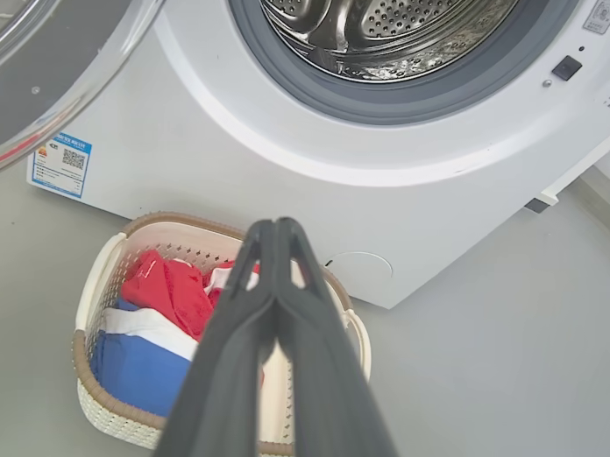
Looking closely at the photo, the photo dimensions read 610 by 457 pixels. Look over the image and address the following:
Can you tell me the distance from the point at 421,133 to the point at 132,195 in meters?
0.386

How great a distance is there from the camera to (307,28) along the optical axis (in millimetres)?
784

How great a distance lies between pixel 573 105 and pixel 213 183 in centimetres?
42.9

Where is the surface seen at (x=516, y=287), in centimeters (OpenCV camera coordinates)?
(50.6, 14.2, 104.9)

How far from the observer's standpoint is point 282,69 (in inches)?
18.11

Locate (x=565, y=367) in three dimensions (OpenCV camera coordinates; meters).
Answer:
(0.559, 0.299, 0.944)

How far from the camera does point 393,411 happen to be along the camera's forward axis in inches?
26.35

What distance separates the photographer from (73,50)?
26.7 cm

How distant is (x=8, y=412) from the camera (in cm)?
44.0

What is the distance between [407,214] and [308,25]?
1.420ft

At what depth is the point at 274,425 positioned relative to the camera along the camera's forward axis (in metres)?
0.533

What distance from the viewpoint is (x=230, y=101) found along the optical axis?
19.11 inches

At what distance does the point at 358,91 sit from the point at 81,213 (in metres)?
0.430

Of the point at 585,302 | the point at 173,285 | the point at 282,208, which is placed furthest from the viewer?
the point at 585,302

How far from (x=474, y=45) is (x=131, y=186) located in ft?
1.501

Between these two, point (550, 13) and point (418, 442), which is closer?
point (550, 13)

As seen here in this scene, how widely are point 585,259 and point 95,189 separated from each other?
4.482 ft

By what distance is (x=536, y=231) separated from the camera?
1.293m

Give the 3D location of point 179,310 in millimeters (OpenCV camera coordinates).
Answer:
(-139, 90, 476)

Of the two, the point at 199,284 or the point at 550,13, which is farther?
the point at 199,284

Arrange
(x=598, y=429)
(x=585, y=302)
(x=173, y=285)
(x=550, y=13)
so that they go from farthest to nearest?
(x=585, y=302)
(x=598, y=429)
(x=173, y=285)
(x=550, y=13)

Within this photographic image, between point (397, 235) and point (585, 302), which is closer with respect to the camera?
point (397, 235)

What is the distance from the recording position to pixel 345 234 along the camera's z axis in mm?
616
